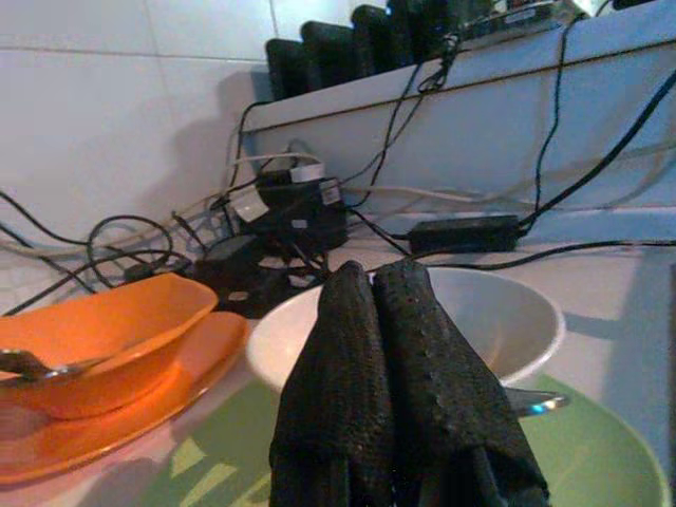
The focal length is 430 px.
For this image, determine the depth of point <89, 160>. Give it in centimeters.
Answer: Looks like 57.7 cm.
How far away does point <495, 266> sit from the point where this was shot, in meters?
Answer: Maybe 0.447 m.
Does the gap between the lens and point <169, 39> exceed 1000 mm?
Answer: No
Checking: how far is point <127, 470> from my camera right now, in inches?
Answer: Roughly 9.8 in from the viewpoint.
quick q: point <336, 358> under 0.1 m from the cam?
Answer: Yes
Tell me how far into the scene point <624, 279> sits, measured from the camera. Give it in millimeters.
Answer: Close to 374 mm.
